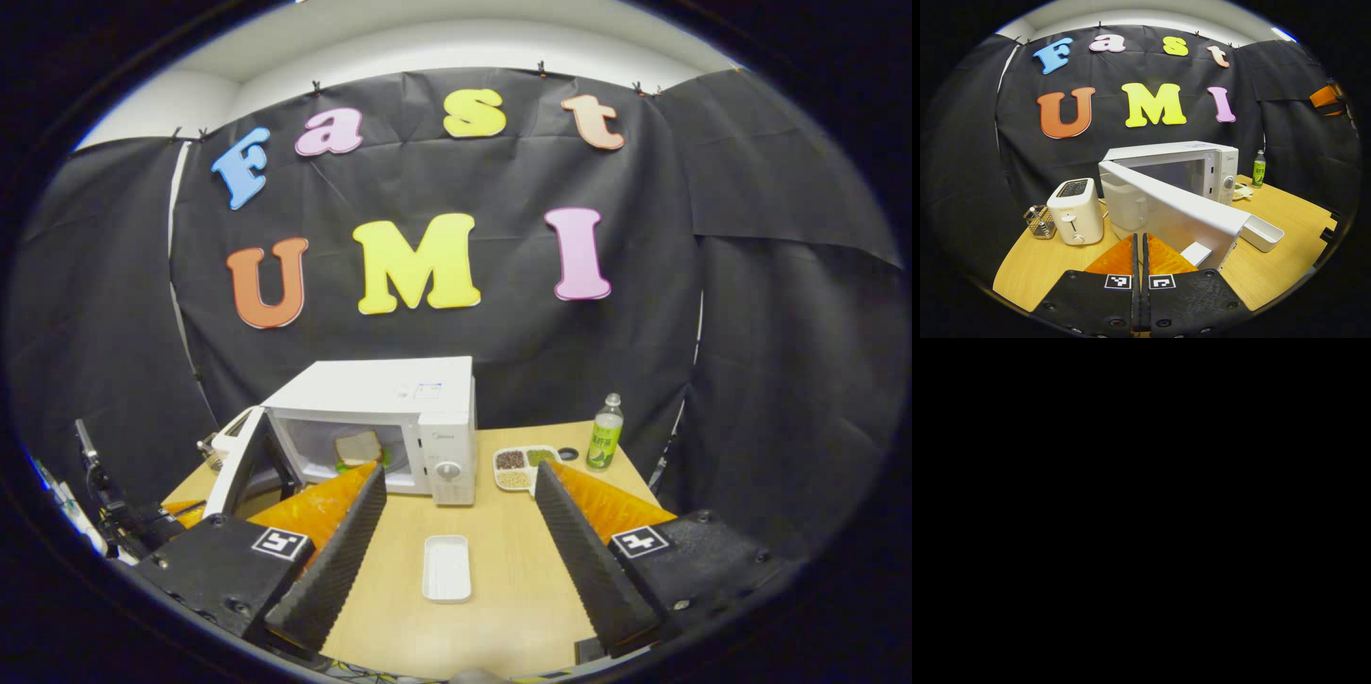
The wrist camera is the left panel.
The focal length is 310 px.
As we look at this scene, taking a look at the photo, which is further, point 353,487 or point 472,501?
point 472,501

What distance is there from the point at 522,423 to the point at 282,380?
84.5cm

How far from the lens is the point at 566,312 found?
854 millimetres

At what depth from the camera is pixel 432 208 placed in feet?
2.672

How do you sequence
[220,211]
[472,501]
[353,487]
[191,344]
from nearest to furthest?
[353,487]
[472,501]
[220,211]
[191,344]

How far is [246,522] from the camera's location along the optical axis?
0.213 feet

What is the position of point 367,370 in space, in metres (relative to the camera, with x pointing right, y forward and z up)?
(-0.211, 0.700, -0.078)

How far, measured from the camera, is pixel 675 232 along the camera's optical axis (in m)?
0.754

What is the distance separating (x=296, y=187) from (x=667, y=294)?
1.255m

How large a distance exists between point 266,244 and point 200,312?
427mm

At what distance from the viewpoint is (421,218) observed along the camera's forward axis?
0.824 meters

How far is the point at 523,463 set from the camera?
65.8 centimetres

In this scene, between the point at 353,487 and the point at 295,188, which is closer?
the point at 353,487

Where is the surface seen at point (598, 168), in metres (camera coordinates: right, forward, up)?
(0.446, 0.727, 0.623)

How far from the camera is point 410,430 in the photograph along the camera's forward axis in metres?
0.502

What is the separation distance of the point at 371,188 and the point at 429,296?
0.428 meters

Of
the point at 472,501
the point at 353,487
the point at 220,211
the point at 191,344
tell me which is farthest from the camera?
the point at 191,344

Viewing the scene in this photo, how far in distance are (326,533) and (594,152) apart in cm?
110.6

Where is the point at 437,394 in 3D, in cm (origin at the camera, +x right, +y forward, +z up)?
(-3.4, 55.1, -11.0)

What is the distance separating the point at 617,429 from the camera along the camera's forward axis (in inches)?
21.85

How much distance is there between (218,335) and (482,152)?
1.152m

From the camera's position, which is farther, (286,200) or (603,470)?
(286,200)

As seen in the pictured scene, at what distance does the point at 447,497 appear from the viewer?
0.522 m
